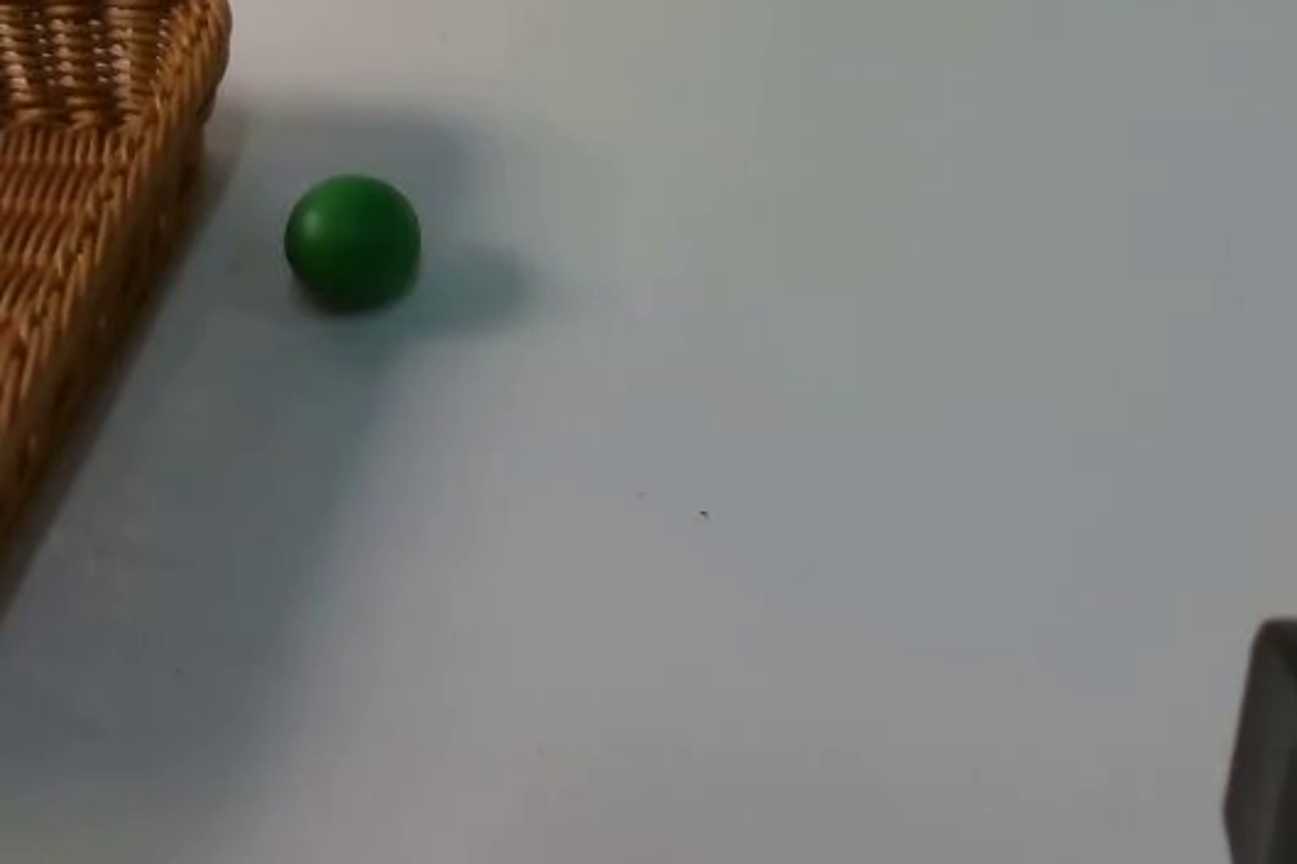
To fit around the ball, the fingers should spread 0.043 m.
